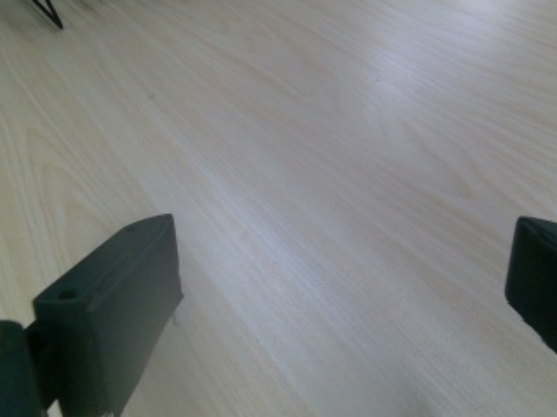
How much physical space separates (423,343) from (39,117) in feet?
0.937

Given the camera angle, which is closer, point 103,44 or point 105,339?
point 105,339

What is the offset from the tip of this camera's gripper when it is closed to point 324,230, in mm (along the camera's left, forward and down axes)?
(-6, 82, 5)

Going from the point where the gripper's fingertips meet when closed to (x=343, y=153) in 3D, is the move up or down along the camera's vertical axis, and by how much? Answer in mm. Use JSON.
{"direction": "up", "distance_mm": 39}

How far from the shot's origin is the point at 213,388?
15.4 cm

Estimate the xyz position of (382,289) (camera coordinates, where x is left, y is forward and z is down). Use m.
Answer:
(-0.048, 0.170, 0.037)

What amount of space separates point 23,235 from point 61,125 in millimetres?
90

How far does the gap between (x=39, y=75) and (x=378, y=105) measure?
264 millimetres

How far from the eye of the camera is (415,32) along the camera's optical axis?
0.296 meters

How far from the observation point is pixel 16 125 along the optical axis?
0.273 metres

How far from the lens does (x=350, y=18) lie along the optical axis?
0.319m

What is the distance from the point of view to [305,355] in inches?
6.20

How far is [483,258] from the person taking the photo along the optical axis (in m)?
0.173

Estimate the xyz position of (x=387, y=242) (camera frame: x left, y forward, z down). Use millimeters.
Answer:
(-54, 185, 17)

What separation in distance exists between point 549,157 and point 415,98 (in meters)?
0.089

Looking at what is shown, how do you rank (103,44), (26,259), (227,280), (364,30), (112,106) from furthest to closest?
1. (103,44)
2. (364,30)
3. (112,106)
4. (26,259)
5. (227,280)

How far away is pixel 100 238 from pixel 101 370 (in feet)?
0.506

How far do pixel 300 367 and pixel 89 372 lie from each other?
4.16 inches

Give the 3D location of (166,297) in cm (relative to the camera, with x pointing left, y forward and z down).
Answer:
(2.6, 9.0, 2.1)

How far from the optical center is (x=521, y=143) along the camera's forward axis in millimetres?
214

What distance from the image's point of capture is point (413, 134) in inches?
8.94

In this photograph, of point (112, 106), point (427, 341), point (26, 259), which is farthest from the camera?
point (112, 106)

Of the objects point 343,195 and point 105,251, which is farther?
point 343,195

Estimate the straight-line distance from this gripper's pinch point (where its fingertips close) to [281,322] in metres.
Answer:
0.073

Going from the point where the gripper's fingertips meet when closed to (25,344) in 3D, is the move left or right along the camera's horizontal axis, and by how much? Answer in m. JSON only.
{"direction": "left", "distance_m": 0.056}

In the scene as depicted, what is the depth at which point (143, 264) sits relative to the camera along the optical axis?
0.077 meters
